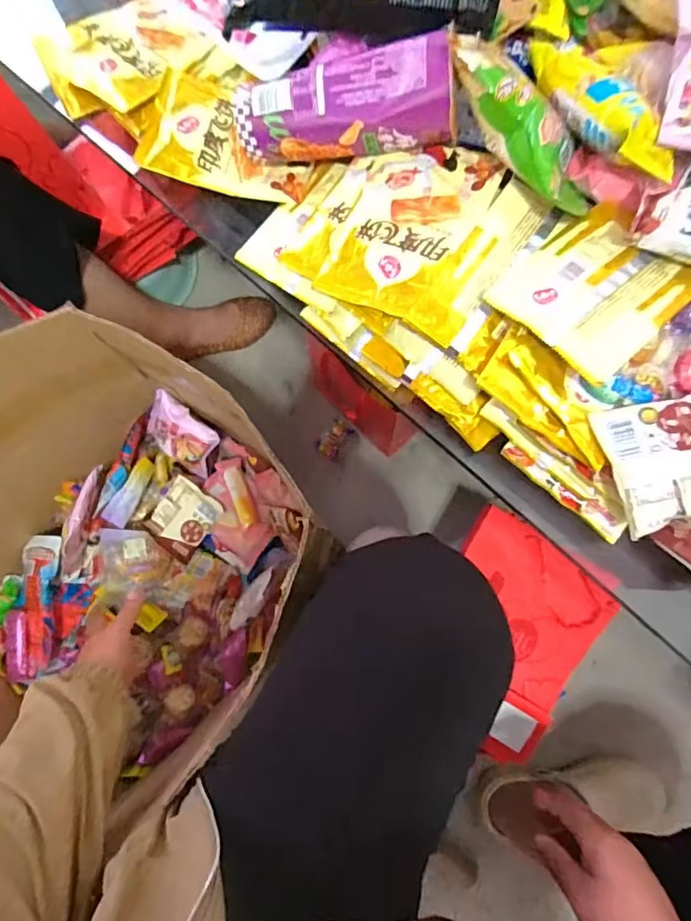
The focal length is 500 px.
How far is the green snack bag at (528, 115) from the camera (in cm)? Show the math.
Edge pixels: (453, 46), (589, 207)
Real size ≈ 15.5 cm
Size in the image = √((589 − 453)² + (207 − 46)²) = 211 px
Depth = focal length × real size / size in the image = 500 × 15.5 / 211 = 36.7 cm
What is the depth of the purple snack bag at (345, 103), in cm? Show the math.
Edge pixels: (234, 120), (454, 85)
Real size ≈ 17.5 cm
Size in the image = √((454 − 234)² + (120 − 85)²) = 223 px
Depth = focal length × real size / size in the image = 500 × 17.5 / 223 = 39.2 cm
